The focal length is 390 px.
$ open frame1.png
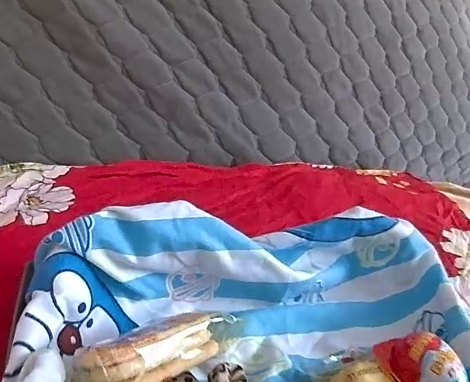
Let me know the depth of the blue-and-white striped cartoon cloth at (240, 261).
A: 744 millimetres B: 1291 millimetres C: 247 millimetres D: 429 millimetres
C
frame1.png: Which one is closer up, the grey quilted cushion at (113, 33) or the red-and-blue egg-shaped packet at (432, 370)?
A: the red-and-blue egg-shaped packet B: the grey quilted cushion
A
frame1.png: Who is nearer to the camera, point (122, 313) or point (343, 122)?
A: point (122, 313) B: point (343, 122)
A
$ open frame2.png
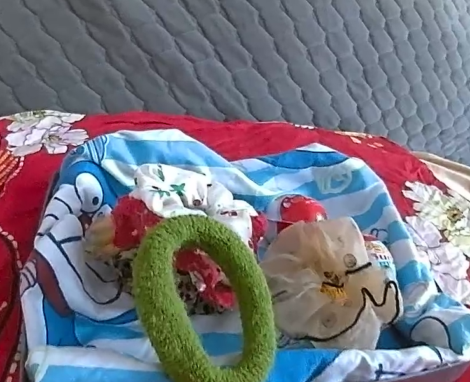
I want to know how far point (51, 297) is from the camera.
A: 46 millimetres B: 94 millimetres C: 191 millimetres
C
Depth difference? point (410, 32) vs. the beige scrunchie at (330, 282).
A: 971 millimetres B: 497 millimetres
B
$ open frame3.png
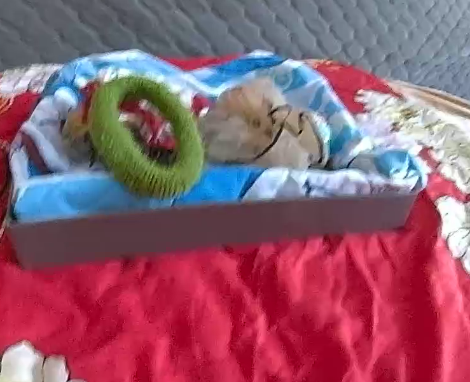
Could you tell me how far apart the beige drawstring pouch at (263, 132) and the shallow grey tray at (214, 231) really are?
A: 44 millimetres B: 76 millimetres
B
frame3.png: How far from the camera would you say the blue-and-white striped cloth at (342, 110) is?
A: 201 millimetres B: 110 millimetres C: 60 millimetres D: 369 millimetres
D
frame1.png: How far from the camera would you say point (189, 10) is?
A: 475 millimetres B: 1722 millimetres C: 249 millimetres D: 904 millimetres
A
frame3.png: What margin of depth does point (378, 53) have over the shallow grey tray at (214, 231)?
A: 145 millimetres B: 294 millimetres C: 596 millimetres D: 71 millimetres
C
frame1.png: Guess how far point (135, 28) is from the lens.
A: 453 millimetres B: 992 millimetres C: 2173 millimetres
A
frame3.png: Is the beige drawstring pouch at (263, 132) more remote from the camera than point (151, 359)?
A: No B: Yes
B
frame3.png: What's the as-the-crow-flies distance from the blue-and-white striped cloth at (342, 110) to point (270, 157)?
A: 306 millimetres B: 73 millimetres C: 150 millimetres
C
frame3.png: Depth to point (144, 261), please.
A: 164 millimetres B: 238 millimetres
B
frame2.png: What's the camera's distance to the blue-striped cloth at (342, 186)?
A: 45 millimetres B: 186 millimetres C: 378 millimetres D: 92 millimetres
C
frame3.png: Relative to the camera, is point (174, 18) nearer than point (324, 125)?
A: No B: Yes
A
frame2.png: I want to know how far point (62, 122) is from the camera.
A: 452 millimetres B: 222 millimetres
A
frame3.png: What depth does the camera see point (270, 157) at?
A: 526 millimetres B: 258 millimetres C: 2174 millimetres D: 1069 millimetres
B
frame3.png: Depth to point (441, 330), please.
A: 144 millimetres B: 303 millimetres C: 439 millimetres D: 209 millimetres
D
